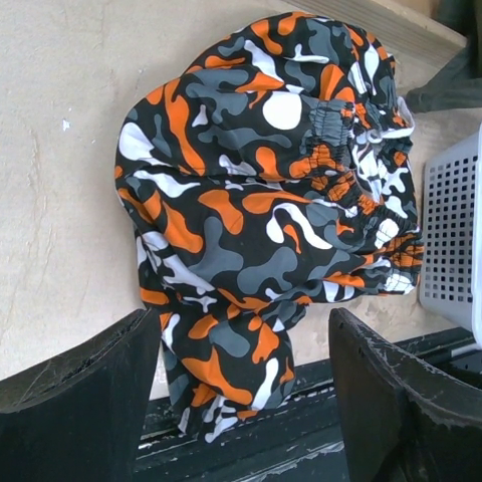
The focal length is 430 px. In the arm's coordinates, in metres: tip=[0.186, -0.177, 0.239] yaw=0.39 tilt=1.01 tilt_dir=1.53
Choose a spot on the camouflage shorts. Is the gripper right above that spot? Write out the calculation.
Camouflage shorts: pixel (263, 178)
Going straight down, the gripper lands at: (93, 289)
Gap right in the picture: about 0.114 m
Gap up in the picture: about 0.090 m
Picture right, in the arm's axes = (cos(yaw), sin(yaw)) = (cos(0.39), sin(0.39)) = (0.925, 0.380)
Picture up, in the arm's axes = (-sin(yaw), cos(yaw)) = (-0.380, 0.925)
Move = gap right * picture right + gap up * picture up = 0.114 * (0.925, 0.380) + 0.090 * (-0.380, 0.925) = (0.071, 0.127) m
Target = tip + move = (0.186, -0.177) + (0.071, 0.127) = (0.257, -0.050) m
Length of the move = sqrt(0.071^2 + 0.127^2) = 0.145 m
Lined up (within 0.02 m)? 0.145 >= 0.02, so no
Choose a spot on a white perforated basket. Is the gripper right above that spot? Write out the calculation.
White perforated basket: pixel (455, 170)
Going straight down, the gripper lands at: (93, 289)
Gap right in the picture: about 0.381 m
Gap up in the picture: about 0.131 m
Picture right, in the arm's axes = (cos(yaw), sin(yaw)) = (cos(0.39), sin(0.39)) = (0.925, 0.380)
Picture up, in the arm's axes = (-sin(yaw), cos(yaw)) = (-0.380, 0.925)
Move = gap right * picture right + gap up * picture up = 0.381 * (0.925, 0.380) + 0.131 * (-0.380, 0.925) = (0.303, 0.266) m
Target = tip + move = (0.186, -0.177) + (0.303, 0.266) = (0.489, 0.089) m
Length of the move = sqrt(0.303^2 + 0.266^2) = 0.403 m
Lined up (within 0.02 m)? 0.403 >= 0.02, so no
